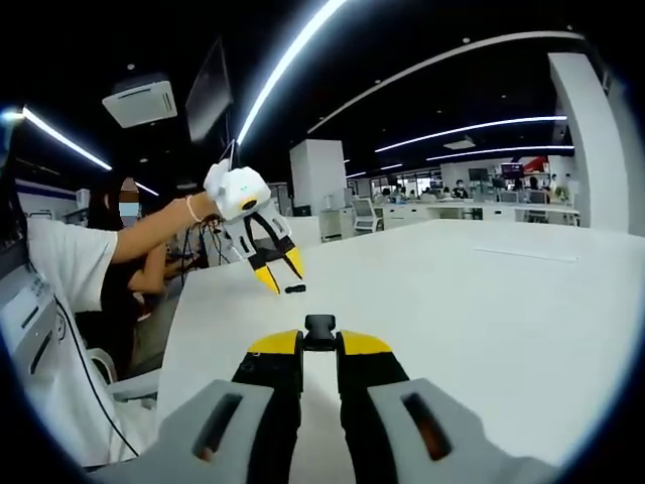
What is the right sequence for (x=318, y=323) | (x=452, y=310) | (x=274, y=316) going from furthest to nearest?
1. (x=274, y=316)
2. (x=452, y=310)
3. (x=318, y=323)

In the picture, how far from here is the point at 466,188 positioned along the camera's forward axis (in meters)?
4.791

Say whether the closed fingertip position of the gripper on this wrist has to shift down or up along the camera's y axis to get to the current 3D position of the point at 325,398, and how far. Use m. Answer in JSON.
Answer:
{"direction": "down", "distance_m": 0.057}

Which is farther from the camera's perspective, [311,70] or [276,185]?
[276,185]

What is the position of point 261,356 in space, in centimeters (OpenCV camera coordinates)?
(-2.7, 5.1, 8.0)

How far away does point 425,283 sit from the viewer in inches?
11.41

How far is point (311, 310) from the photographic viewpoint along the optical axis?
0.868 ft

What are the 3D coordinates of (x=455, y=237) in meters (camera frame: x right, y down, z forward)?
(0.405, -0.010, 0.557)

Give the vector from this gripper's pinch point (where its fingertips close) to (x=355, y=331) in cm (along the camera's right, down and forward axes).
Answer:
(2.3, 3.9, 7.8)

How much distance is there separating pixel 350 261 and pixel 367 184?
5.627 meters

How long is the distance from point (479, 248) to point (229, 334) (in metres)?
0.530

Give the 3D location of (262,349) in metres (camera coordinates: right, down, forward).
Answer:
(-0.028, 0.051, 0.087)

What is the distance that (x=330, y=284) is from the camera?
0.345 m

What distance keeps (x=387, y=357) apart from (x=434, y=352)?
107mm

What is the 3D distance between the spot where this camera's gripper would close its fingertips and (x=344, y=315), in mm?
119

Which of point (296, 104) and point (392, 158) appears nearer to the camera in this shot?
point (296, 104)

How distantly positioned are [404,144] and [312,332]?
19.938 ft

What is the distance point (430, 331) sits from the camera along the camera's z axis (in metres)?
0.177

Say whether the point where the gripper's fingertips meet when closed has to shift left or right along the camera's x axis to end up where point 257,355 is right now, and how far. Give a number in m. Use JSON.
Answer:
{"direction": "left", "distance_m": 0.040}

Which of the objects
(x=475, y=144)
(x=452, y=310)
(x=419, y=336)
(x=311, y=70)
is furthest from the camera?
(x=475, y=144)

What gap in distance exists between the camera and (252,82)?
7.593 feet

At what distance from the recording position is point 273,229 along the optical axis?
326 mm

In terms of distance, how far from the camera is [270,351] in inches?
3.38

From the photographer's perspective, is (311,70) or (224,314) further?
(311,70)

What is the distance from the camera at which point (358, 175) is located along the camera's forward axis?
18.947 ft

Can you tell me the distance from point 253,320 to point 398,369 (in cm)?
21.9

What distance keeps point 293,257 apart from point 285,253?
14 millimetres
